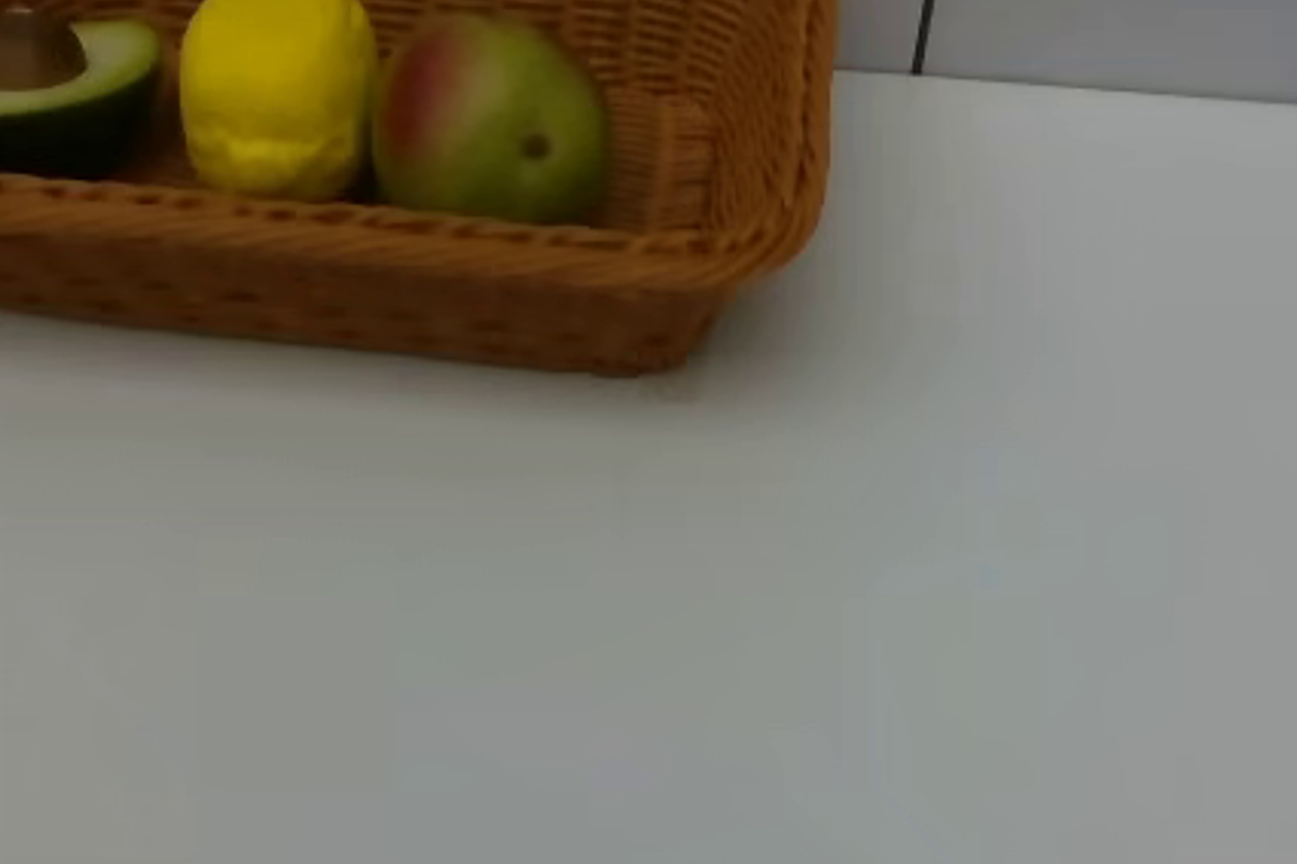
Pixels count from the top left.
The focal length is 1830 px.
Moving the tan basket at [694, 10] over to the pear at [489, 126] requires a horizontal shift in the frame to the left.
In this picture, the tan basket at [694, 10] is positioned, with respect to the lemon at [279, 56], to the right.
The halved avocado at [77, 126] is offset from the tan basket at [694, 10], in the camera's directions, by 18.5 cm to the left, 5.2 cm down and 6.1 cm back.
